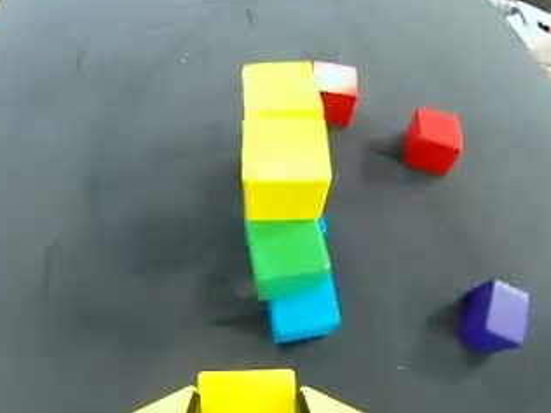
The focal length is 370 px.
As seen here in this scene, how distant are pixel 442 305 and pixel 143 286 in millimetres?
175

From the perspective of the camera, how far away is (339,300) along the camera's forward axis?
0.197 m

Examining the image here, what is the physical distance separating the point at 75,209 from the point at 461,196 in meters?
0.261

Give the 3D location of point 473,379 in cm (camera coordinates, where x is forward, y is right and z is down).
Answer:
(17.7, 12.0, 9.7)

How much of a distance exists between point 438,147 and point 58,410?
0.920 ft

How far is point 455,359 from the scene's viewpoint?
0.597 feet

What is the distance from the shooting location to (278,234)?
14.8 cm

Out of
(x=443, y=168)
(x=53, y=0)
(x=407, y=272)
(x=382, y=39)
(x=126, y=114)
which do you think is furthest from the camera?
(x=53, y=0)

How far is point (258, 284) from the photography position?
0.473 ft

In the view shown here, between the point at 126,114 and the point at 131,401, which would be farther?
the point at 126,114

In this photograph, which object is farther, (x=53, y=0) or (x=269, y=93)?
(x=53, y=0)

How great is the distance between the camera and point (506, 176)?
24.6 cm

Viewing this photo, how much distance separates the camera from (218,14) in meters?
0.319

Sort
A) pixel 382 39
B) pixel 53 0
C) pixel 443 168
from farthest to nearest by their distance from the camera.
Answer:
pixel 53 0, pixel 382 39, pixel 443 168

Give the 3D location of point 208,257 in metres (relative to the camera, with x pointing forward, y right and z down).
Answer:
(0.205, -0.038, 0.029)

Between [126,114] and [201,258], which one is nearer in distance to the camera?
[201,258]

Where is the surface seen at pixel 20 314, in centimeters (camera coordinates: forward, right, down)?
(18.1, -15.9, 6.3)

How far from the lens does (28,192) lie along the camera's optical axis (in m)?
0.222

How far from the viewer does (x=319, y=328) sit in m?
0.165

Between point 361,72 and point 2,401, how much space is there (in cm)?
35.4

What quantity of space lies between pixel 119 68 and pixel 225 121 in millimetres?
118

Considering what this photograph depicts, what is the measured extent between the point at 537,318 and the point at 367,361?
13.2 centimetres

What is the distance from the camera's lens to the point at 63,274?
0.195 m
